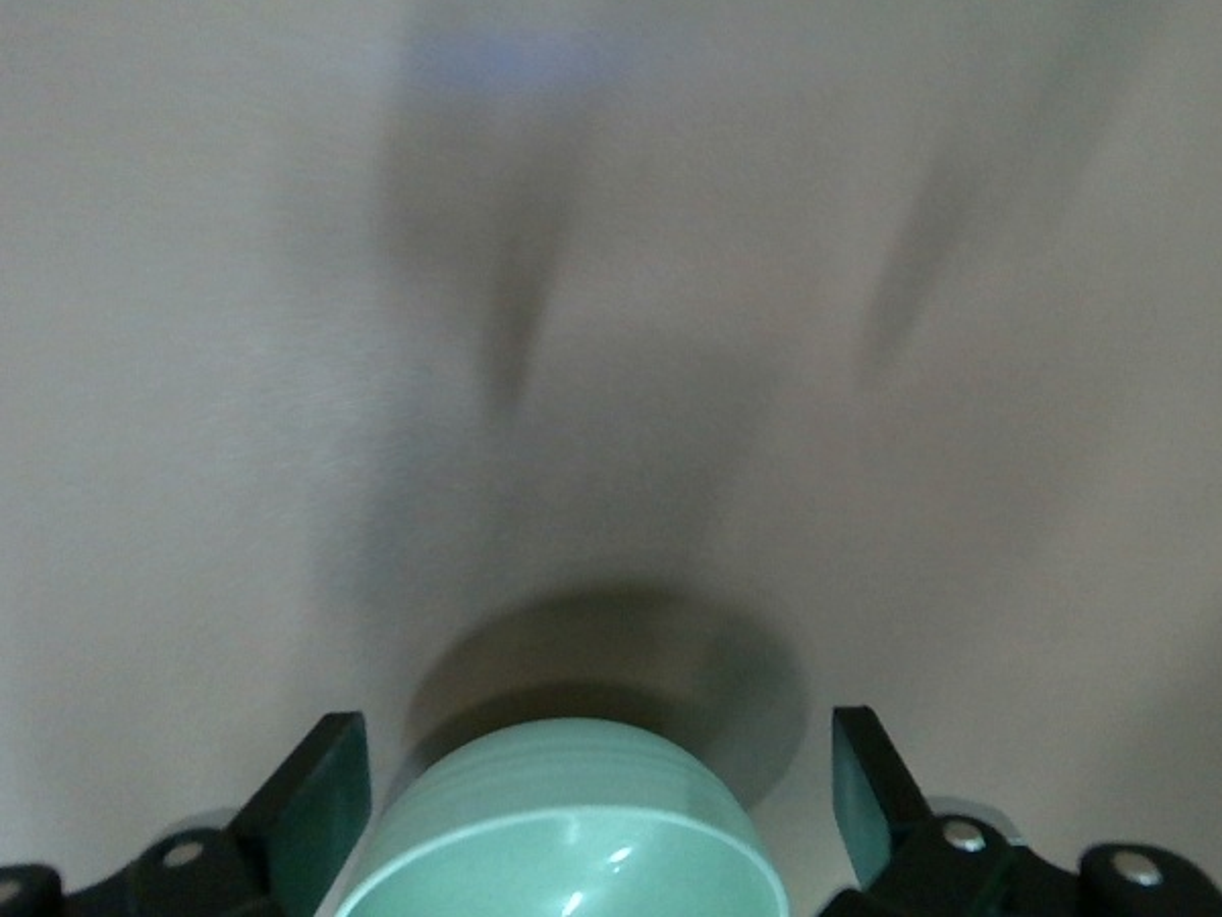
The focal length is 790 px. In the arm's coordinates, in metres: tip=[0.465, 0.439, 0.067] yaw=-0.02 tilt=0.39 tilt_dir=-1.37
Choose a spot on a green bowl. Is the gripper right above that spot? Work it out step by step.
Green bowl: at (636, 840)
Spot straight below the gripper: (593, 525)
Gap right in the picture ≈ 0.008 m
Gap up in the picture ≈ -0.113 m
Picture right, in the arm's axes = (cos(yaw), sin(yaw)) = (cos(-0.02), sin(-0.02)) = (1.000, -0.020)
Picture up, in the arm's axes = (-sin(yaw), cos(yaw)) = (0.020, 1.000)
Move = gap right × picture right + gap up × picture up = 0.008 × (1.000, -0.020) + (-0.113) × (0.020, 1.000) = (0.006, -0.113) m
Goal = tip + move = (0.465, 0.439) + (0.006, -0.113) = (0.471, 0.326) m
Length of the move = √(0.006² + (-0.113)²) = 0.113 m
Lined up (within 0.02 m)? 0.113 ≥ 0.02, so no
